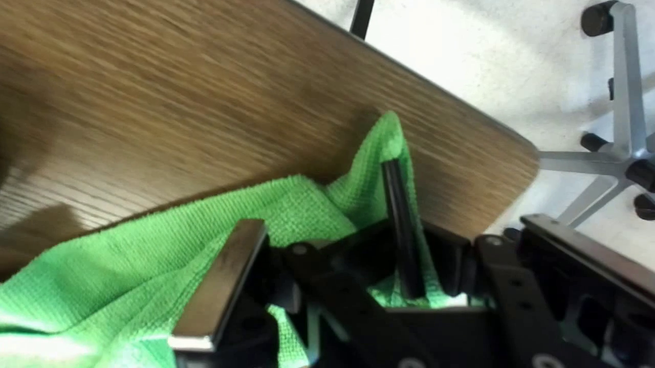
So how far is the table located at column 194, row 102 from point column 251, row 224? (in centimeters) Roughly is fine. About 5 cm.
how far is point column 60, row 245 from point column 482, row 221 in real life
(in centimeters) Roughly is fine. About 19 cm.
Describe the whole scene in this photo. A black gripper with metallic parts is at the bottom of the view, over a green cloth on a brown wood-grain table. Beyond the table's rounded corner is a pale floor, with a grey wheeled chair base at the right.
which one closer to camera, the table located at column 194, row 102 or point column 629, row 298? Point column 629, row 298.
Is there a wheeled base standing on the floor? Yes, a grey base with black wheels is on the floor at the right.
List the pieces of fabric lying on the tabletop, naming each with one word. Cloth
